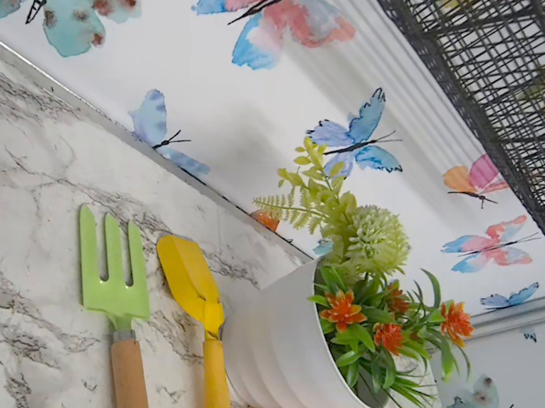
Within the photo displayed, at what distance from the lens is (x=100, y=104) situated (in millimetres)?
479

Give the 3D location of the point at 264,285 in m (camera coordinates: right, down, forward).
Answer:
(-0.017, 0.092, 0.592)

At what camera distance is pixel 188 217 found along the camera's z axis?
514 mm

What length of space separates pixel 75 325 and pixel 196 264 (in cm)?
14.9

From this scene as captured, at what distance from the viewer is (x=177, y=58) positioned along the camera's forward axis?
1.492ft

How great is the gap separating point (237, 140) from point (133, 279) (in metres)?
0.22

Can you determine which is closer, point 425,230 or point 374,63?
point 374,63

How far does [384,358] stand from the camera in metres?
0.43

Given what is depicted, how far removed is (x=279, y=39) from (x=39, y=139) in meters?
0.24

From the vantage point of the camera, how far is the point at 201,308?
0.43 metres

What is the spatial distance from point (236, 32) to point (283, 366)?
28.3 cm

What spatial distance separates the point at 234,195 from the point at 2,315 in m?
0.38

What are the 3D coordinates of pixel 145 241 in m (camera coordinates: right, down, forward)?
(-0.122, 0.033, 0.439)

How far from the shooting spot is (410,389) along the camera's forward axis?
433 mm

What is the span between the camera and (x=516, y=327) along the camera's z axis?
994 millimetres

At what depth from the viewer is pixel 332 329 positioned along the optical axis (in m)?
0.42

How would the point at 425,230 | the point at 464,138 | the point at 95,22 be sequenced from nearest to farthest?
the point at 95,22 < the point at 464,138 < the point at 425,230

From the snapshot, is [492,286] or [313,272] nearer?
[313,272]

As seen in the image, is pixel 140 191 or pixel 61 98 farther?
pixel 140 191

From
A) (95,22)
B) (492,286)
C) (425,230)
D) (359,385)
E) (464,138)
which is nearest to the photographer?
(95,22)

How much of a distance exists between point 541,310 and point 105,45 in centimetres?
87.3

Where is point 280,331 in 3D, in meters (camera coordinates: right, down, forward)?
(0.002, 0.102, 0.424)

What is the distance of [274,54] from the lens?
47.4cm
